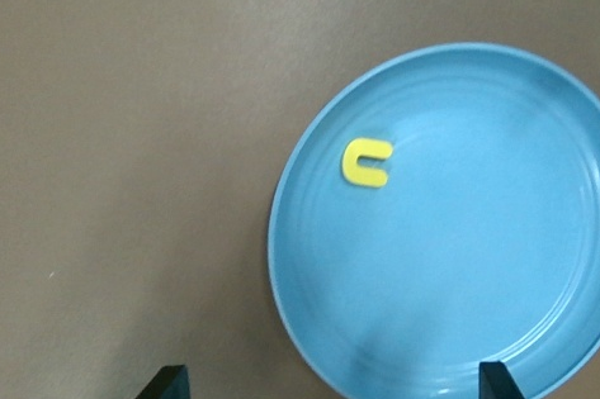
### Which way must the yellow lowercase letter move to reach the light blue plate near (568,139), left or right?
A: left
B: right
B

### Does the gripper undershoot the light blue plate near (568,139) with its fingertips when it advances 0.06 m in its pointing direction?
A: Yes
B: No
A

